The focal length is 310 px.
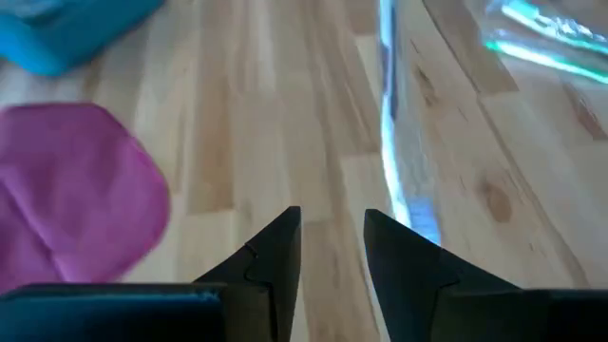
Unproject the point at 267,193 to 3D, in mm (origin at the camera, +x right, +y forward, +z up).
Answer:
(-30, 244, -16)

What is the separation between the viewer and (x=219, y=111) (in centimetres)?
28.7

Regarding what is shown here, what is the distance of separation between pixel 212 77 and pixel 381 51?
17.4cm

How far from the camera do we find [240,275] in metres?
0.061

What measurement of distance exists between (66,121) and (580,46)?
48.6 centimetres

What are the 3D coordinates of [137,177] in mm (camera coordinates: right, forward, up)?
(-140, 254, -3)

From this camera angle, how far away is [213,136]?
273 mm

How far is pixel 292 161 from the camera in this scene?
0.256 metres

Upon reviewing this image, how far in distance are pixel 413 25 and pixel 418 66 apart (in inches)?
2.46

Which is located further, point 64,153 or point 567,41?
point 567,41

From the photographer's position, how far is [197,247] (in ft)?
0.739

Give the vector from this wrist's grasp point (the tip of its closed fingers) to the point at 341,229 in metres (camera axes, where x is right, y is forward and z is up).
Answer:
(0.016, 0.116, -0.022)

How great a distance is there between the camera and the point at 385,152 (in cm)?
25.6

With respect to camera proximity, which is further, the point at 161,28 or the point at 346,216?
the point at 161,28

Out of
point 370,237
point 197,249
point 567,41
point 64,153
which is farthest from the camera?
point 567,41

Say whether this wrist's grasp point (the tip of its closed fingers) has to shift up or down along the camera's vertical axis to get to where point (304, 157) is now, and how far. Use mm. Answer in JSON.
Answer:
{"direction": "up", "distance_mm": 33}

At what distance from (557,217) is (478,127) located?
0.089m

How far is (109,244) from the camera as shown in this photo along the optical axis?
227 mm

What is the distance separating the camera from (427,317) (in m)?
0.063

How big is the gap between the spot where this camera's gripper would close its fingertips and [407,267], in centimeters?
4.0

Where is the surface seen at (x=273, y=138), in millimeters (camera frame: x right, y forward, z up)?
(-29, 268, 31)

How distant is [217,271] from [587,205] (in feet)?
0.905

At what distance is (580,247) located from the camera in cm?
21.0

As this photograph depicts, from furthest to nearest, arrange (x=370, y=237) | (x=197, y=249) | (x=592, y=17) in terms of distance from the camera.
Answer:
(x=592, y=17) > (x=197, y=249) > (x=370, y=237)

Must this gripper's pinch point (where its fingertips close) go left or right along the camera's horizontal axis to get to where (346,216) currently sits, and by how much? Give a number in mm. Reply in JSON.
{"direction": "right", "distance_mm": 20}

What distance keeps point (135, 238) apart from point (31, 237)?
7.6 cm

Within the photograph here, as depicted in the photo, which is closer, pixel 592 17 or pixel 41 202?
pixel 41 202
